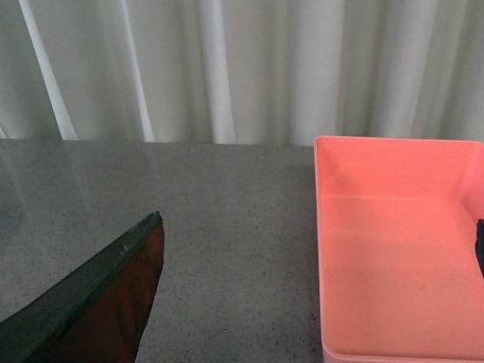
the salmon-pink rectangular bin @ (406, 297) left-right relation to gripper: right
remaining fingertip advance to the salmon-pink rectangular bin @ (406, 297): 20.8 centimetres
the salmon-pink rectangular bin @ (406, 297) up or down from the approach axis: down
